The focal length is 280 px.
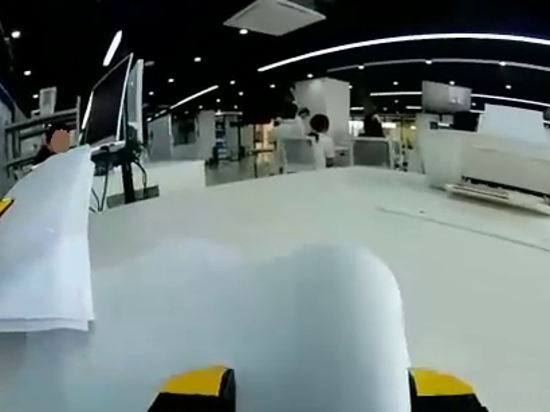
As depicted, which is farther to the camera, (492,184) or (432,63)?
(432,63)

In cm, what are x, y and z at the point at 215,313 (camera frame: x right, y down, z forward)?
(-3.9, 6.7, 16.8)

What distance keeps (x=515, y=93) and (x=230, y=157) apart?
560.1 cm

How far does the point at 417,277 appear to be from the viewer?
0.196 m

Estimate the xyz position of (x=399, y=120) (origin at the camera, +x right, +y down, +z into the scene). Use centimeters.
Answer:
(219.7, -164.1, 466.8)

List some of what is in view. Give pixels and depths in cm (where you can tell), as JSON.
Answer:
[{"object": "white printer", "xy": [517, 167], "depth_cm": 44.9}, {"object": "stand", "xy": [129, 179], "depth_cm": 80.3}, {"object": "sheet", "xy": [315, 321]}]

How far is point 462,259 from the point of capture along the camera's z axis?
0.218 metres

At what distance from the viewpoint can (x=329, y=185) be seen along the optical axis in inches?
25.06

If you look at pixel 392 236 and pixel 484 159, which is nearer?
pixel 392 236

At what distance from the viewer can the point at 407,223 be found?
338 mm

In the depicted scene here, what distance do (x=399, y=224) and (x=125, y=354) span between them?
32.2cm

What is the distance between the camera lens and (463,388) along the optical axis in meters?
0.065

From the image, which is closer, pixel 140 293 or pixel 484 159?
pixel 140 293

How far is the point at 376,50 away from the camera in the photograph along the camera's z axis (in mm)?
4281

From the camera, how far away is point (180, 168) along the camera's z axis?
1952 millimetres

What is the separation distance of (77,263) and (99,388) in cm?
8.5

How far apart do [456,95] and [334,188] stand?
286.3cm

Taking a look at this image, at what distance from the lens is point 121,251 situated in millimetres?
286
